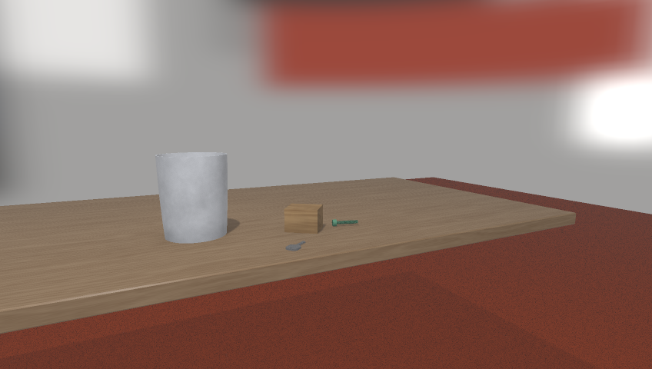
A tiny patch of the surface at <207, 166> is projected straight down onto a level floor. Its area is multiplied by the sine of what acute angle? 1 deg
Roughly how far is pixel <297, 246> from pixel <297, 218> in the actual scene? 101mm
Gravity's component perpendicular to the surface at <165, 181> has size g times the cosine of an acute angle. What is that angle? 88 deg
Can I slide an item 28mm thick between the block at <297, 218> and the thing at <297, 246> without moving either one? Yes
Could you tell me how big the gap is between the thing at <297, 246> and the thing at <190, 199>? 149mm
